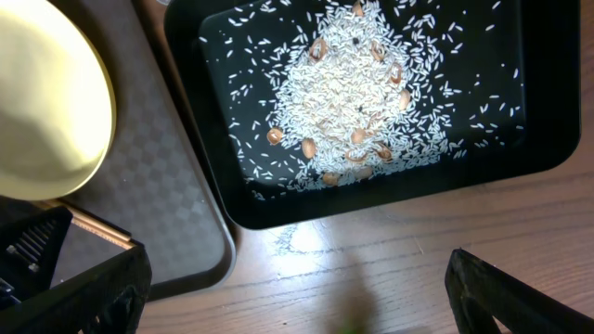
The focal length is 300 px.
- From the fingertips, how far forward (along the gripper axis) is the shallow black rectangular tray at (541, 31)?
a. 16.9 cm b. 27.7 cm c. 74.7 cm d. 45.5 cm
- a
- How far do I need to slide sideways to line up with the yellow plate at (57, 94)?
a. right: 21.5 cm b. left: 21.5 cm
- b
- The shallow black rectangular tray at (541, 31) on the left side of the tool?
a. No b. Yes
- a
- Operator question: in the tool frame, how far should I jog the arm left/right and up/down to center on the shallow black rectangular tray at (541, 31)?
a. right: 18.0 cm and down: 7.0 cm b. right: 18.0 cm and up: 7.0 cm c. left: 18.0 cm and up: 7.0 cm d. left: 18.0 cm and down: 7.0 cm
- b
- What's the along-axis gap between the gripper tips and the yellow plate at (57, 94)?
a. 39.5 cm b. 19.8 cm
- b
